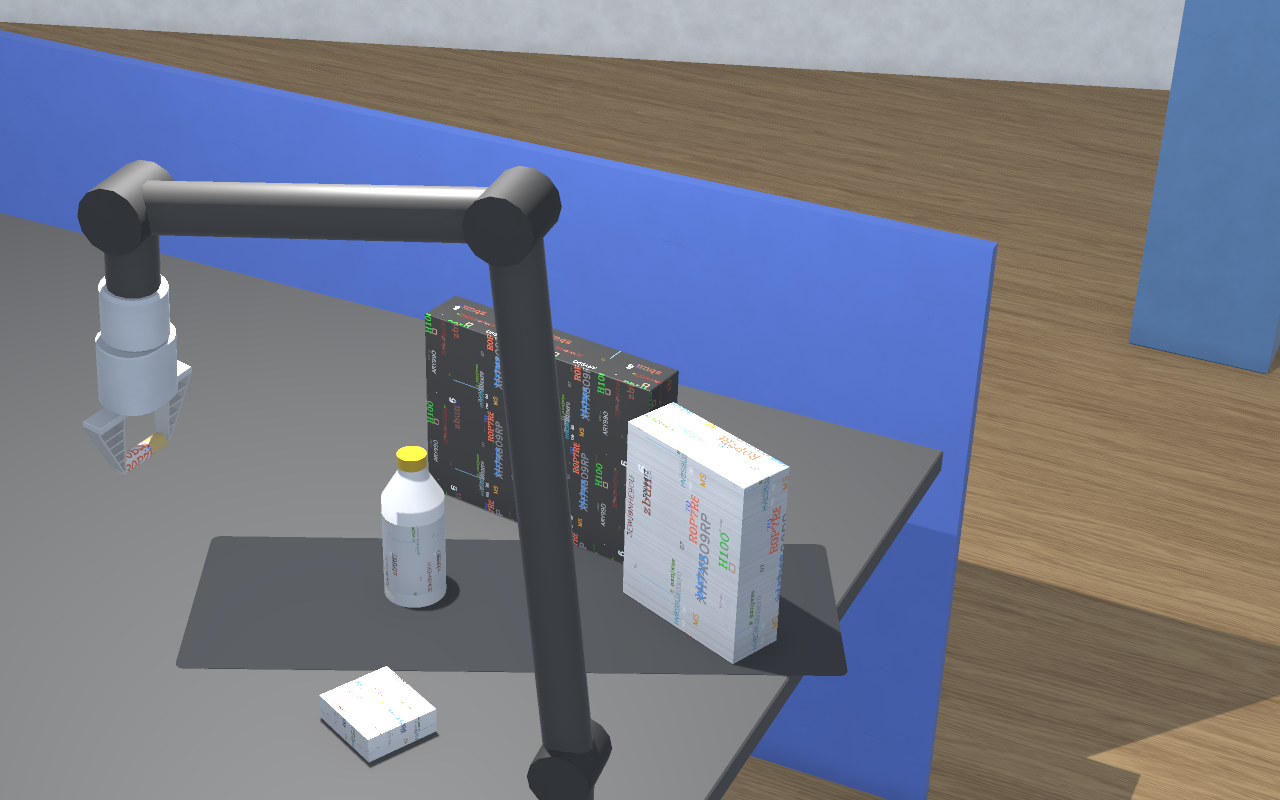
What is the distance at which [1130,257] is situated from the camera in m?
4.319

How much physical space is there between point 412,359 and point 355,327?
0.115 metres

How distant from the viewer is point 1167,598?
127.20 inches

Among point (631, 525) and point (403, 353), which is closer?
point (631, 525)

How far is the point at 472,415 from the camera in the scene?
2.231 meters

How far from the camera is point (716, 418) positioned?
97.36 inches

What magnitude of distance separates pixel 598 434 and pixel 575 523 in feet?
0.403

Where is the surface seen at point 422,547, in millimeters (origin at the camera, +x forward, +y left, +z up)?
(2081, 219, -149)

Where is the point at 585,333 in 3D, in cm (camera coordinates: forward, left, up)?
(266.9, 7.0, 8.6)

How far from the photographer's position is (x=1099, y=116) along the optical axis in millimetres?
5014

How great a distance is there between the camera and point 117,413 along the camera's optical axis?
1.658m

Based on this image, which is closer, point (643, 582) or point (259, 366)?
point (643, 582)

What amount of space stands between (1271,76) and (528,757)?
228.8 cm

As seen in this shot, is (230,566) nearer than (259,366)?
Yes

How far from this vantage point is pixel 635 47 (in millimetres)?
5250

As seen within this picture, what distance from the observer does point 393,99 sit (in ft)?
16.311

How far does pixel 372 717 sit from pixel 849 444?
29.67 inches
